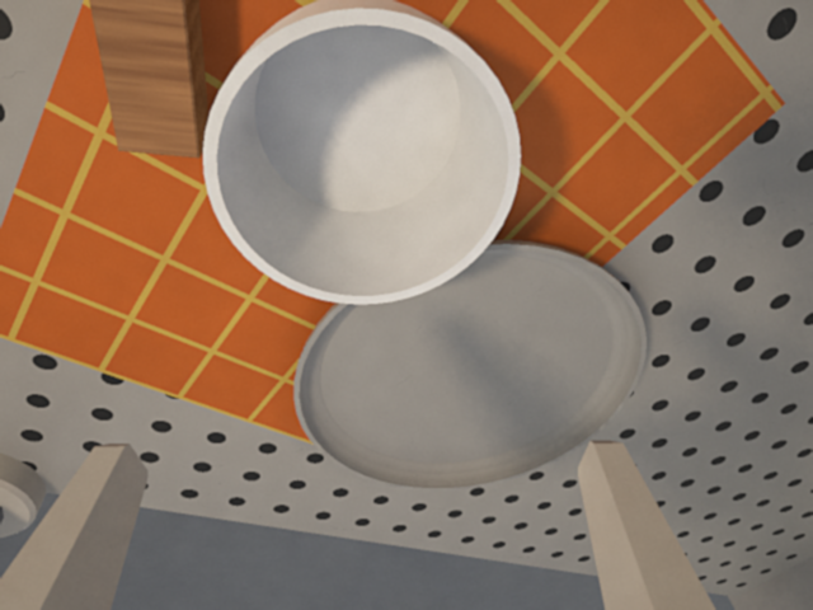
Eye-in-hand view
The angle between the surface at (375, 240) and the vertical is 7 deg.
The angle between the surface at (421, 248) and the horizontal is 85 deg.
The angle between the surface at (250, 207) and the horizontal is 85 deg.
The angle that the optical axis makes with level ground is 50 deg.
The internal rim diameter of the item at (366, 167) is 0.11 m.
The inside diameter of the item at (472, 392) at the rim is 0.23 m.
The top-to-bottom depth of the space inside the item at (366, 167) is 0.06 m.
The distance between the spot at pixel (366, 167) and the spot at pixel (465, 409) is 0.20 m.
